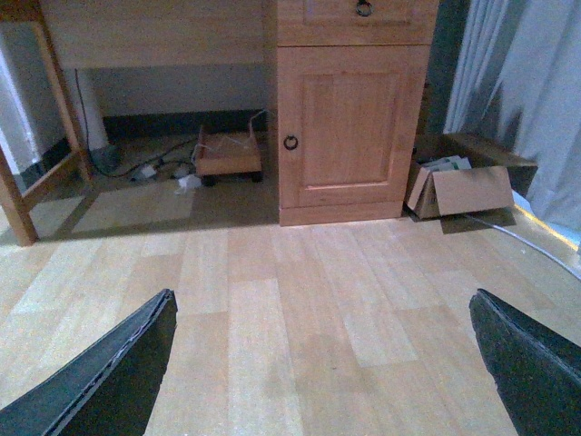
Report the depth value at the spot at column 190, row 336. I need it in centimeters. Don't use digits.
seventy-eight centimetres
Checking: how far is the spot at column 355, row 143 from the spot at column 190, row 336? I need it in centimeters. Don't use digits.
sixty-nine centimetres
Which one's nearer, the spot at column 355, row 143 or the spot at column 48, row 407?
the spot at column 48, row 407
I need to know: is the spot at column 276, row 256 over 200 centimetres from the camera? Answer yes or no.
no
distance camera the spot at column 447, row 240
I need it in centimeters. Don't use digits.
one hundred six centimetres
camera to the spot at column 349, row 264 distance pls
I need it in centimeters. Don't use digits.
ninety-nine centimetres
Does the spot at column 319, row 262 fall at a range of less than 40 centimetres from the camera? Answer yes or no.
no
